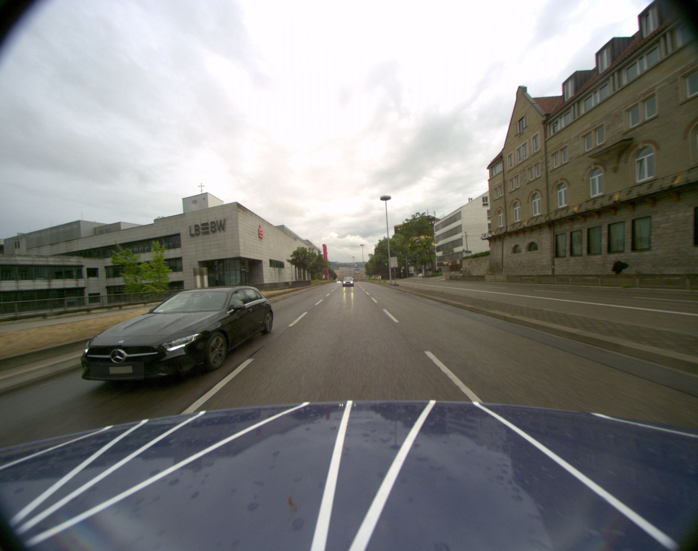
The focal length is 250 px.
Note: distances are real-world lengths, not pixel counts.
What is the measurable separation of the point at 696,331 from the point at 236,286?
36.5 metres

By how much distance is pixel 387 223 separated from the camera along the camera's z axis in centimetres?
3303

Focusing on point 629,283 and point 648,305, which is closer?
point 648,305

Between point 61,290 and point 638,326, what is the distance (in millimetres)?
61734

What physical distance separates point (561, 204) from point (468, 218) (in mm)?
37165

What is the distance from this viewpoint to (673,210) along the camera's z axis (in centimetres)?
1548

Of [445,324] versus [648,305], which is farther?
[648,305]

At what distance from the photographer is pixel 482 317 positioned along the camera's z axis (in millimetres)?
8562

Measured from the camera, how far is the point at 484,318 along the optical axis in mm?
8375

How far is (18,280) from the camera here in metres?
34.5

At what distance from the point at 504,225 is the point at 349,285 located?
22674 millimetres

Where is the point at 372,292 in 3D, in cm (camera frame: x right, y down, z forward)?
(214, 134, 2332)

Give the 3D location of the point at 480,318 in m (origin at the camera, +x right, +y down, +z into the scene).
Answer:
(4.59, 1.42, 8.63)

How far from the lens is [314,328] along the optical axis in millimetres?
7960

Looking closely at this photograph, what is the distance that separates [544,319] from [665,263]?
17242 millimetres

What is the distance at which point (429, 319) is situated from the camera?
28.8 feet

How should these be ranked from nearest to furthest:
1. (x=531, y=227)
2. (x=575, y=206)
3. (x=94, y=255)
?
(x=575, y=206), (x=531, y=227), (x=94, y=255)

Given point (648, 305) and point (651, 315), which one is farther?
point (648, 305)

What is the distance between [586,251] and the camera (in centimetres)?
2124

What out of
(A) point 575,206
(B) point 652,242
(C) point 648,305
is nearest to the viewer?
(C) point 648,305

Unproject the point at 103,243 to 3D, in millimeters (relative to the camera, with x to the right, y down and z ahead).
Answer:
(-45358, -6371, 45002)

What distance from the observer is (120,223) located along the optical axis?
1818 inches

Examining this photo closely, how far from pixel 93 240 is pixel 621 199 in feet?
242
